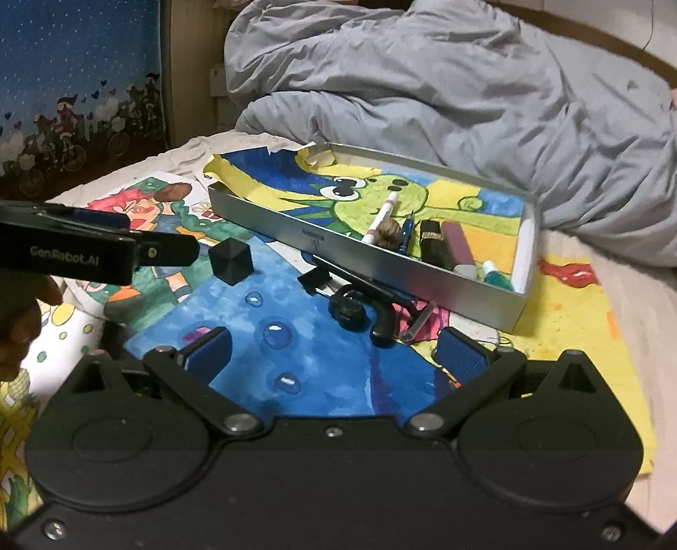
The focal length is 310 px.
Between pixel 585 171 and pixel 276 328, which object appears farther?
pixel 585 171

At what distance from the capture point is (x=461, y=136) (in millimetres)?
427

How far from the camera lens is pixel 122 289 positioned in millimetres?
239

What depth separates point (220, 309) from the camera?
0.752ft

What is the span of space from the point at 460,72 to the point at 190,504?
57.7 cm

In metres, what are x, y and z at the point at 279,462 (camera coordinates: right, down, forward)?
(-0.010, 0.035, 0.045)

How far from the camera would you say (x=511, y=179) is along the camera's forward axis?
0.376 metres

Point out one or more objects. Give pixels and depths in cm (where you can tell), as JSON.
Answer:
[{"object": "pen", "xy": [379, 218]}, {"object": "metal tray", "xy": [406, 271], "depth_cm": 23.3}, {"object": "loose black cube", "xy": [231, 265], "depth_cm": 25.1}]

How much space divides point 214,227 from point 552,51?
0.795 m

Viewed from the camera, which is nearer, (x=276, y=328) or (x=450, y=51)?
(x=276, y=328)

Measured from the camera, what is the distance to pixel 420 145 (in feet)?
1.454

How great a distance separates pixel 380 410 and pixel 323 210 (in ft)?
0.833

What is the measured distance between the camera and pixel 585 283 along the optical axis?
0.245 metres

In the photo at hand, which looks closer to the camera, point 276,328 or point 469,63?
point 276,328

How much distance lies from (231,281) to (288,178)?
0.225 m

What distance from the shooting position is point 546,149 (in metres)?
0.343

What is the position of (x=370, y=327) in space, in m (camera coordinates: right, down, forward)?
(0.025, 0.048, 0.218)

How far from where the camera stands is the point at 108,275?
11.4 cm
